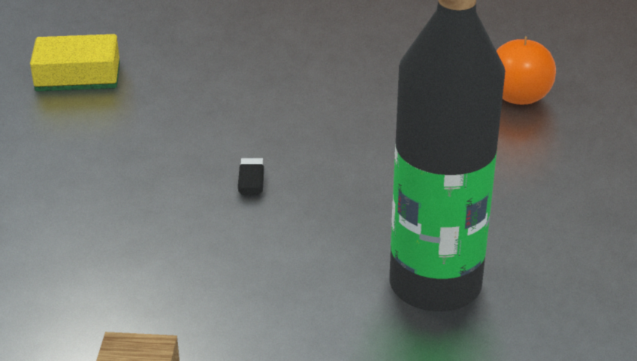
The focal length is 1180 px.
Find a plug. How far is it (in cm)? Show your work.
Location: (251, 177)
Endpoints: (239, 176), (263, 176)
Span in pixels = 263 - 239 = 24 px
Real span ~ 2.5 cm
Depth = focal length * real span / span in pixels = 1180 * 2.5 / 24 = 122.9 cm
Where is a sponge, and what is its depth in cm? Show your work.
Location: (75, 62)
Endpoints: (30, 64), (118, 60)
Span in pixels = sqrt((118 - 30)**2 + (64 - 60)**2) = 88 px
Real span ~ 10.1 cm
Depth = focal length * real span / span in pixels = 1180 * 10.1 / 88 = 135.4 cm
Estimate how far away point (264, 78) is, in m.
1.410
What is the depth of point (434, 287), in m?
1.067
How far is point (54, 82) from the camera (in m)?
1.381
